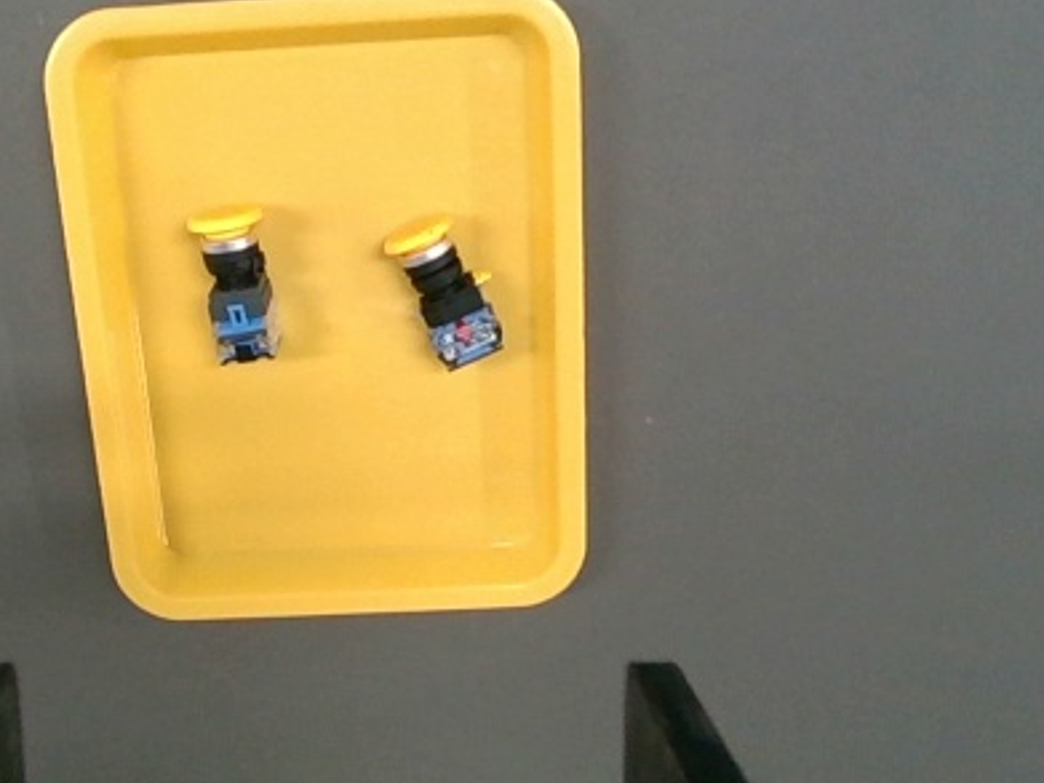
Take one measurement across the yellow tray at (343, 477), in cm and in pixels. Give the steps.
Actual size ≈ 26.5 cm
Edge pixels: (79, 316), (583, 291)
Apparent size = sqrt((583 - 79)^2 + (316 - 291)^2) = 505 px
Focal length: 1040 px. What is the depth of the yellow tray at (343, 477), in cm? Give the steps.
Distance from the camera = focal length * actual size / apparent size = 1040 * 26.5 / 505 = 54.6 cm
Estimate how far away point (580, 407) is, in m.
0.55
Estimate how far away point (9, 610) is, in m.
0.63
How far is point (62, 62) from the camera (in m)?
0.51
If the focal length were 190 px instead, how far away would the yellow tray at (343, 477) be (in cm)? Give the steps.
Distance from the camera = focal length * actual size / apparent size = 190 * 26.5 / 505 = 10.0 cm
